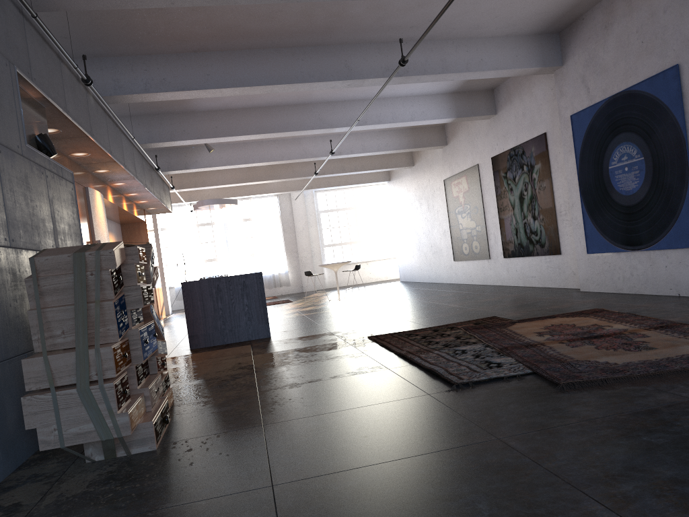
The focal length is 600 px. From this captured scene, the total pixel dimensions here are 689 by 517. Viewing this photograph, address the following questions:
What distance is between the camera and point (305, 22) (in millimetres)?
7424

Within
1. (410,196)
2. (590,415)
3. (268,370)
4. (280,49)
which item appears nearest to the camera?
(590,415)

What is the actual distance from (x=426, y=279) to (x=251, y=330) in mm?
9920

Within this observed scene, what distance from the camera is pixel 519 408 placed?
3.37 m

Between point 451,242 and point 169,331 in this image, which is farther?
point 451,242

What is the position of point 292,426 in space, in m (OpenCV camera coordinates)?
(-0.47, 0.95, 3.64)

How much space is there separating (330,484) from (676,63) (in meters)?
6.53

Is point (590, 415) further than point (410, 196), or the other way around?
point (410, 196)

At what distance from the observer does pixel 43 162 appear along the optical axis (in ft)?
15.8

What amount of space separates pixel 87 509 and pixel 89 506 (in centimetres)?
4

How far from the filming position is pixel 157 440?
3569mm

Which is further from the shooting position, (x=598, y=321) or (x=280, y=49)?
(x=280, y=49)

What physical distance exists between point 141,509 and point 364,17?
21.4 ft

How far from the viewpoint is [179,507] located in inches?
101

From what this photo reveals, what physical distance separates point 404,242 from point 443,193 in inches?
170

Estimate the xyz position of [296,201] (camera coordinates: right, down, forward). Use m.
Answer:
(-2.76, -2.62, 22.32)

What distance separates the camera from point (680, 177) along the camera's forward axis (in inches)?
276

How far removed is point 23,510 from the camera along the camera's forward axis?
278cm

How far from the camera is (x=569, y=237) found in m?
9.93

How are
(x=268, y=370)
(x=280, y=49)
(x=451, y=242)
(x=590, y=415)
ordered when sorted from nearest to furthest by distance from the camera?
(x=590, y=415) < (x=268, y=370) < (x=280, y=49) < (x=451, y=242)

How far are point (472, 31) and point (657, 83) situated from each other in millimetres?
2672

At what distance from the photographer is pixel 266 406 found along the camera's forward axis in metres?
4.25

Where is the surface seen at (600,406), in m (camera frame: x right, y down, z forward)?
(1.24, 0.73, 3.21)
